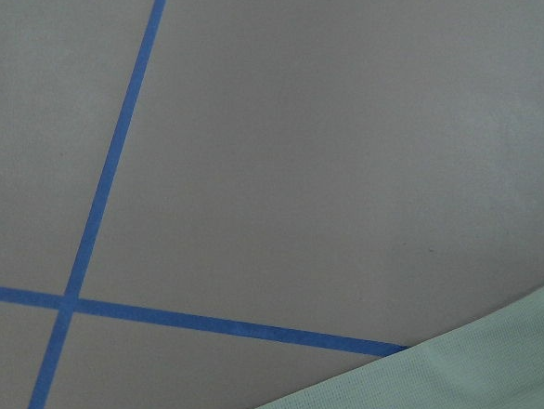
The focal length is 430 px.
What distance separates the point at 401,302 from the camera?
31.9 centimetres

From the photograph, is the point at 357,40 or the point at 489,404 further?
the point at 357,40

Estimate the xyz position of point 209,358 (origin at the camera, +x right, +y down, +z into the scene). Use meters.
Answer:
(-0.043, 0.106, 0.296)

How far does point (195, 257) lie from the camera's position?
32.1 cm

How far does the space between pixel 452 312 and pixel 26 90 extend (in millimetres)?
384

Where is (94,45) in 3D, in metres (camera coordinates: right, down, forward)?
(-0.156, -0.140, 0.385)

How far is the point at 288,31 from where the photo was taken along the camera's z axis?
0.406m

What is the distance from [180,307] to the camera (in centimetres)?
30.8

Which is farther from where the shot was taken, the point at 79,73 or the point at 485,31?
the point at 485,31

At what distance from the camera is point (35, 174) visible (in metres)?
0.338

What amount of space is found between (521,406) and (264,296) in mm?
197

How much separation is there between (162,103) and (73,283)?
0.525 ft

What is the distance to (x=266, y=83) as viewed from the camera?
383 mm

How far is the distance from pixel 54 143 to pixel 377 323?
0.286m

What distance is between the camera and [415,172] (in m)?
0.360

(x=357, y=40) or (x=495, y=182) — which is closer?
(x=495, y=182)

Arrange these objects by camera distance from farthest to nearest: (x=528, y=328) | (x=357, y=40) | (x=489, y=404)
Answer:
(x=357, y=40), (x=528, y=328), (x=489, y=404)

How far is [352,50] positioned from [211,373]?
303 millimetres

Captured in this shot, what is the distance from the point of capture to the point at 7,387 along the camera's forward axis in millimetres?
282

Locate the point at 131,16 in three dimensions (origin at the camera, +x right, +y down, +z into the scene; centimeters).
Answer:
(-12.8, -17.1, 39.9)

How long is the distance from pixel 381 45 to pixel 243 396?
1.071 ft

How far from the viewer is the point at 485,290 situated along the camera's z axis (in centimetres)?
32.7

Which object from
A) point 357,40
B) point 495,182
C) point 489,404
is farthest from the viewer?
point 357,40
